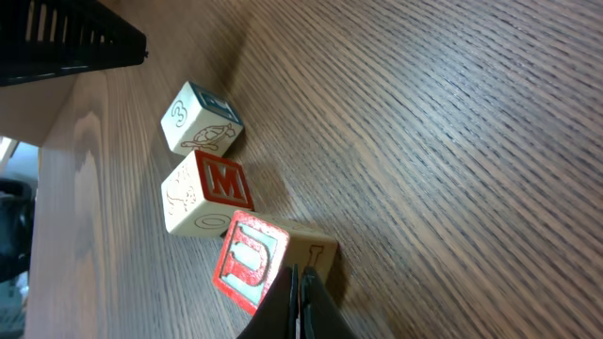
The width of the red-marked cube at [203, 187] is four centimetres.
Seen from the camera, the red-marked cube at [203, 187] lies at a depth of thirteen centimetres.
